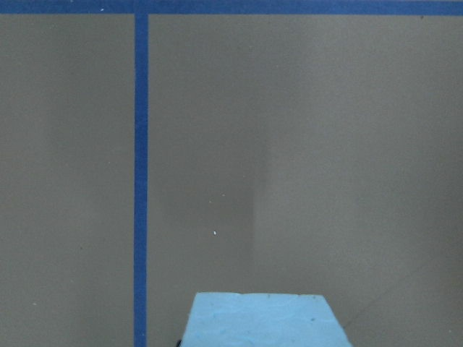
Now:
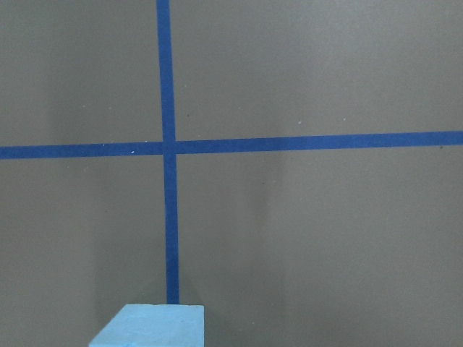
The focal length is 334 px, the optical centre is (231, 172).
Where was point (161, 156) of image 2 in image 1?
[132, 16]
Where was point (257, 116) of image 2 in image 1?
out of view
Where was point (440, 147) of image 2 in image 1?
[421, 18]
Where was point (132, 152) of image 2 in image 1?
[101, 10]
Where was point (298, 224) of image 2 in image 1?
[272, 93]
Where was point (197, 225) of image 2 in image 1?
[168, 91]
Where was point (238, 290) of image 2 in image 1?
[207, 161]
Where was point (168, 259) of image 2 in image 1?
[135, 127]
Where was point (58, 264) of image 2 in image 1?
[19, 130]
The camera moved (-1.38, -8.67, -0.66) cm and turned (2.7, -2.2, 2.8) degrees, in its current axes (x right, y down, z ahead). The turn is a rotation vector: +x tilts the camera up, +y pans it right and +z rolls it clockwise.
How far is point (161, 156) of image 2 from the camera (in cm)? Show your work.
Match in image 1: (132, 16)
Lens distortion: small
With the camera's turn undone = (132, 16) rotated by (-2.7, 2.2, -2.8) degrees = (141, 41)
Disparity in y = 41 - 156 = -115 px
Pixels from centre = 41 - 172 = -131 px
Depth = (focal length * move down - pixels from centre * move ahead) / disparity = (334 * (-8.67) - (-131) * (-0.66)) / (-115) = (-2895.78 - 86.46) / (-115) = -2982.24 / (-115) = 25.9 cm
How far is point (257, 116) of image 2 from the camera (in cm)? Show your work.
Match in image 1: out of view, so can't triangulate
Estimated depth: about 24.9 cm
